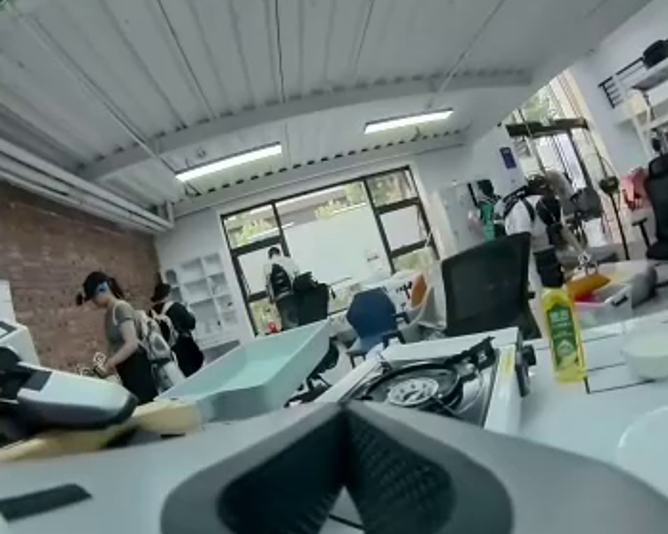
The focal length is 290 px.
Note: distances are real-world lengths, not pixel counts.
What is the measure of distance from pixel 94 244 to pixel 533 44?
544.0 centimetres

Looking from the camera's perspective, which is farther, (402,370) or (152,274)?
(152,274)

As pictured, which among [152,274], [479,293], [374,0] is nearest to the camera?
[479,293]

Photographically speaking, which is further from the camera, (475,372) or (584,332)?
(584,332)

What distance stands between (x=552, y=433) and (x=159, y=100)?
2.974 meters

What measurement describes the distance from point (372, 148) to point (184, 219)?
3.146 m

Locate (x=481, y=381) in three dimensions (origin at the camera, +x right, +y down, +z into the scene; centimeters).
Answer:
(18.2, 14.4, 32.1)

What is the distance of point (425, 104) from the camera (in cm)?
334.8

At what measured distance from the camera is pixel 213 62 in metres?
1.863

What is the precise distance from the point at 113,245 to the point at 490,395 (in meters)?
4.065

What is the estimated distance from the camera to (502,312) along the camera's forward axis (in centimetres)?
123.1

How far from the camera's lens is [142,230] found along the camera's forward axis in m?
3.922

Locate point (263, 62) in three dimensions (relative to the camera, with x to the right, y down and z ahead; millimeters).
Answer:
(-594, -1675, 2041)

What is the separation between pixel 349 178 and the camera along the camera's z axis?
429.8cm

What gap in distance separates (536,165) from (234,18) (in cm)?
549.2

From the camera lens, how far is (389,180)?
4339mm

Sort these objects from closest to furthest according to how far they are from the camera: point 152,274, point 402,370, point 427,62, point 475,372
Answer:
1. point 475,372
2. point 402,370
3. point 427,62
4. point 152,274

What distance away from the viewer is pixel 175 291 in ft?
13.298

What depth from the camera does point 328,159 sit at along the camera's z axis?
4.297 m

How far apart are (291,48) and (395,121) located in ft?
4.756

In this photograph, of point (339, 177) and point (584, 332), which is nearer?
point (584, 332)

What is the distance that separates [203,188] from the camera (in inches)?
160.96

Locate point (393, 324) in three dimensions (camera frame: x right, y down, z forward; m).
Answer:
(0.475, 0.464, 2.270)
